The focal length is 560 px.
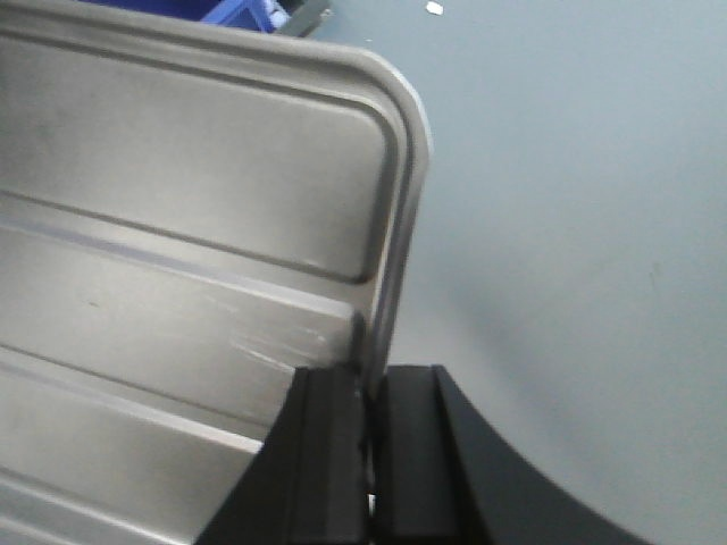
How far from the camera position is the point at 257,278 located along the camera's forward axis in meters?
0.12

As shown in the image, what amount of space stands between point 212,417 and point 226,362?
0.01 meters

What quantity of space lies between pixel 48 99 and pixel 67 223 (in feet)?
0.09

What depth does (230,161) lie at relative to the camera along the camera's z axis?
119 millimetres

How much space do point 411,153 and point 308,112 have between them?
0.02 meters

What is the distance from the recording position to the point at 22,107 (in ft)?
0.42

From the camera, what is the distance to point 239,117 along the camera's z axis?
11.9cm

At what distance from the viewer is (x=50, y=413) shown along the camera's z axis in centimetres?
14.2

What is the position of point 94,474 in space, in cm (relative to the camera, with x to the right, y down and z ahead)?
(-6.7, 5.5, 14.0)

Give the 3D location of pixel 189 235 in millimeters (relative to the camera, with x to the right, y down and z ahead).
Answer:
(-38, -4, 122)

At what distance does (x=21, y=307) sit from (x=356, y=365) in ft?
0.27

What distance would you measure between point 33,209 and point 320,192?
0.07 metres

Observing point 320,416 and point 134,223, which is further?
point 134,223

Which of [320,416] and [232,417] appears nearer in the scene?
[320,416]

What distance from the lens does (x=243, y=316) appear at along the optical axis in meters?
0.12

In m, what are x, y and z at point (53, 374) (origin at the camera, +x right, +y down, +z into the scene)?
(-0.075, 0.030, 0.138)

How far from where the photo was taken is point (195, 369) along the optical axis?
128 millimetres

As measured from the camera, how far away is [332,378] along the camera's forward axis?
10.2 cm

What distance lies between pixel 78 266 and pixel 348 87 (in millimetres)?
73

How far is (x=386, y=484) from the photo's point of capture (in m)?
0.08

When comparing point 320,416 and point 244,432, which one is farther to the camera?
point 244,432
